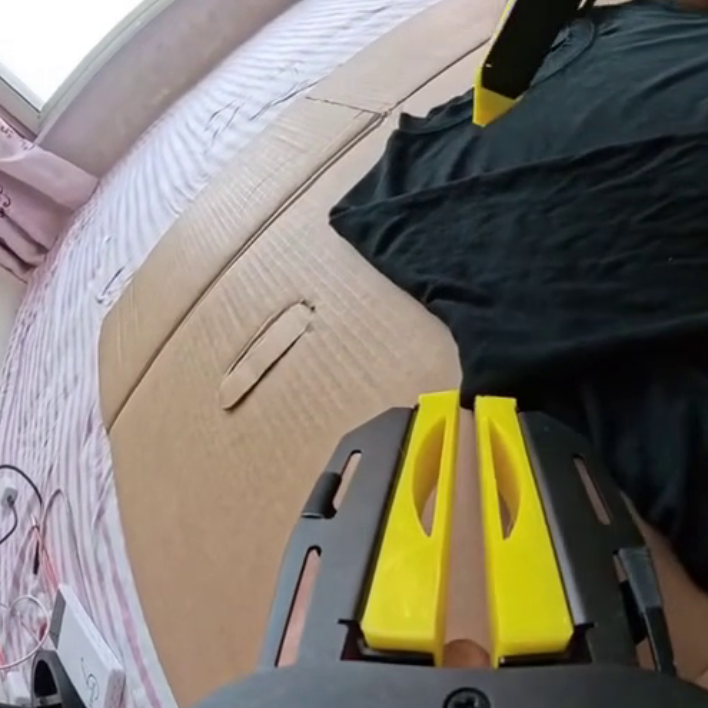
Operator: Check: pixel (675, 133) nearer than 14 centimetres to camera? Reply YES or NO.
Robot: NO
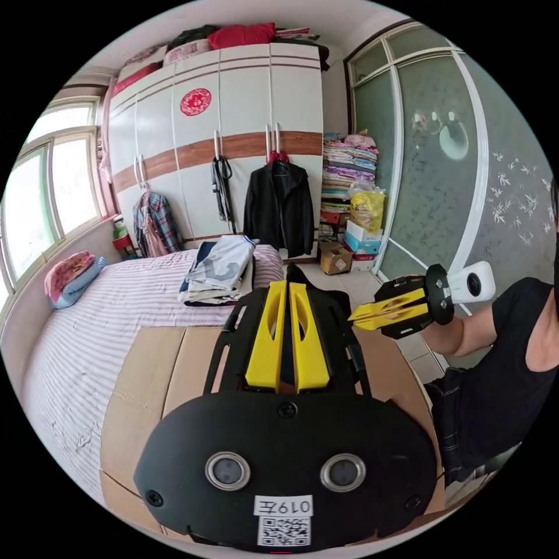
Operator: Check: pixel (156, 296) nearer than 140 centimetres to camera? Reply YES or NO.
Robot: YES
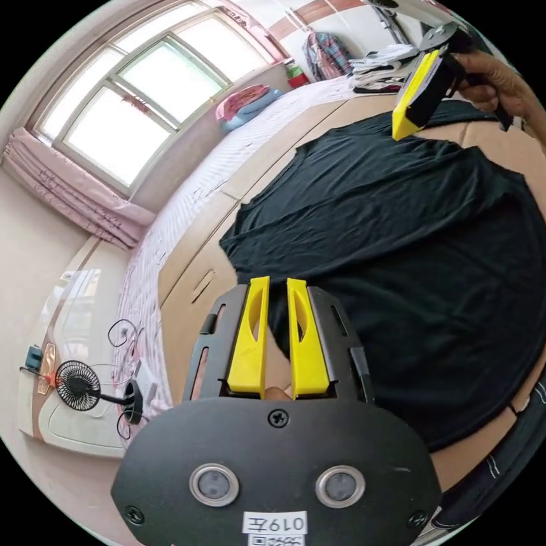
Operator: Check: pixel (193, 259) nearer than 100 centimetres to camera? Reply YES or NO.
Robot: YES
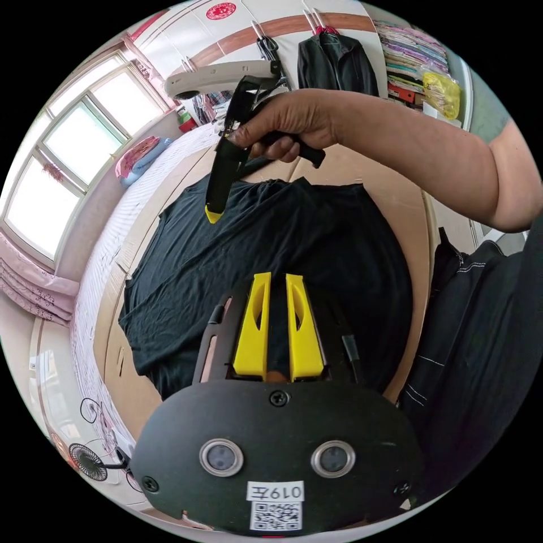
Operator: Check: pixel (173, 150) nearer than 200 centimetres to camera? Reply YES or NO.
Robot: YES
